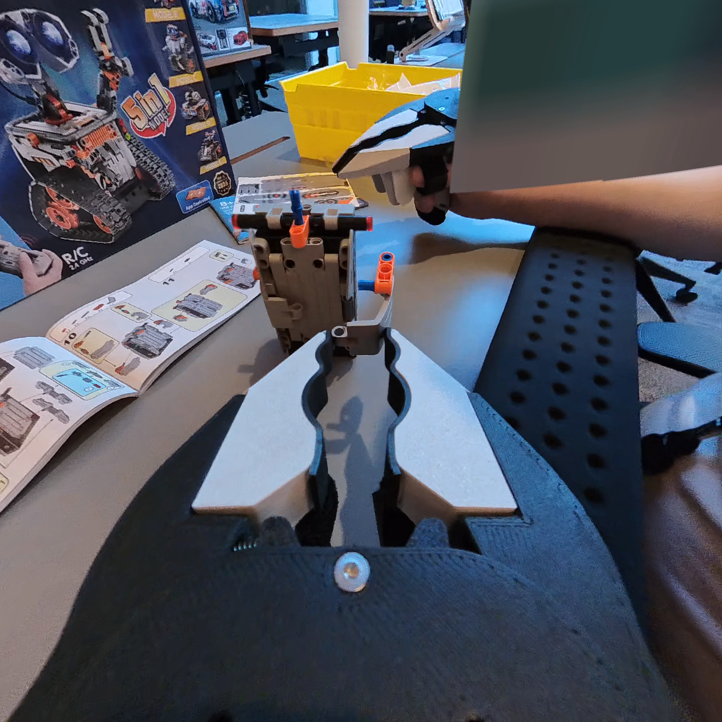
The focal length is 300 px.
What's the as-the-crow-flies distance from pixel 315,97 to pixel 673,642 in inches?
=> 26.4
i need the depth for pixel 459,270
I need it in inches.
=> 12.9
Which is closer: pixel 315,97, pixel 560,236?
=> pixel 560,236
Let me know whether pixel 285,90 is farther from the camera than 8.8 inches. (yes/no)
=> yes
